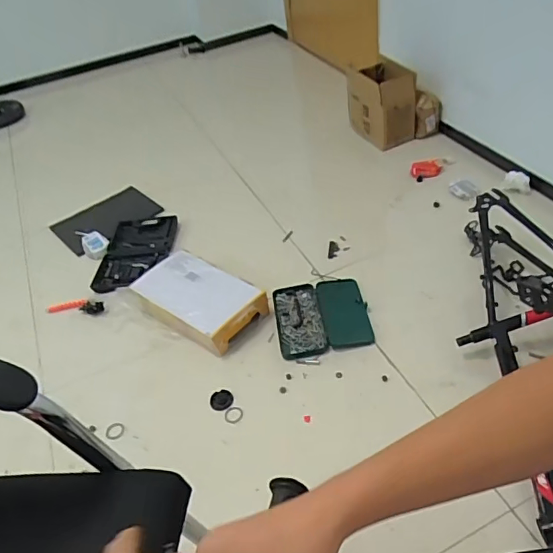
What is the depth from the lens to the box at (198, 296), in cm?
135.3
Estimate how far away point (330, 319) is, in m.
1.340
